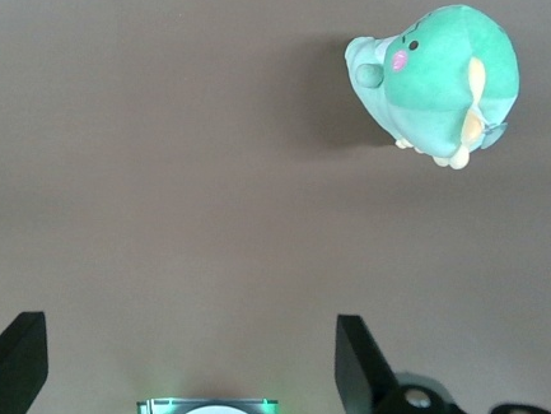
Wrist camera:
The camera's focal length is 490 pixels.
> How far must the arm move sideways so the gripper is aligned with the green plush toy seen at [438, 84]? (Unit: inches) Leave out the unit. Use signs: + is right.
6.9
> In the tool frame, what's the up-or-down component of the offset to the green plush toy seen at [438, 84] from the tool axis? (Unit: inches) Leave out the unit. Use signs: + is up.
3.2
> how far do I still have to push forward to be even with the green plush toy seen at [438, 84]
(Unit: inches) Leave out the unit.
9.0
